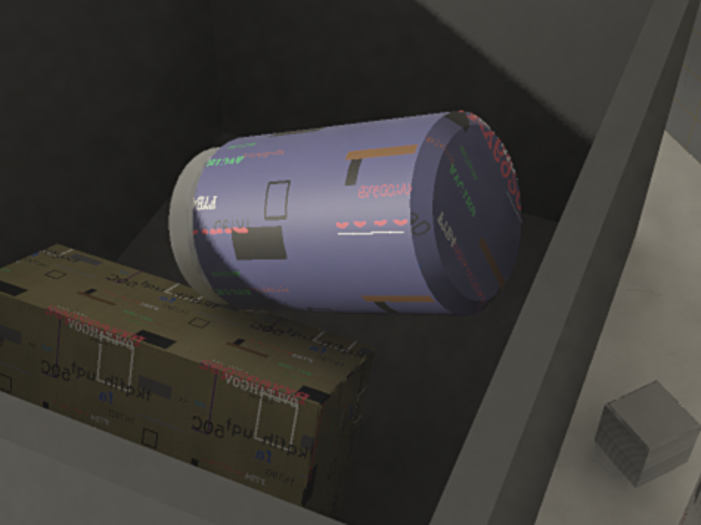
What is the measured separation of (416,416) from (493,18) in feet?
0.737

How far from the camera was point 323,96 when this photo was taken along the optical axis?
66.4 cm

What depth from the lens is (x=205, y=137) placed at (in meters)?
0.698

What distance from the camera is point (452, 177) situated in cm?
38.9

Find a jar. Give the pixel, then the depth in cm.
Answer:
[351,218], 39.2 cm

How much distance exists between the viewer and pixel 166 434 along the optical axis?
44.5 centimetres

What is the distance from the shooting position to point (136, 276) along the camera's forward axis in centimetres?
50.0

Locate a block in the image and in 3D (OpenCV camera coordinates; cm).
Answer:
[647,432], at (14.4, 8.3, 50.3)

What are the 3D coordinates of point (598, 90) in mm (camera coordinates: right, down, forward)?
(138, -96, 581)

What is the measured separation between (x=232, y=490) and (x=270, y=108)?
0.459m

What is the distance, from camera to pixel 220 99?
2.304ft

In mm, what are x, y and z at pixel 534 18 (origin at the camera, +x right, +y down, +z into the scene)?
(101, -133, 567)

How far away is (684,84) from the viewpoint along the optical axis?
79.0 centimetres

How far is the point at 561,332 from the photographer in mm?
301

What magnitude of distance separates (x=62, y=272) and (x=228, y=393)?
11.9cm
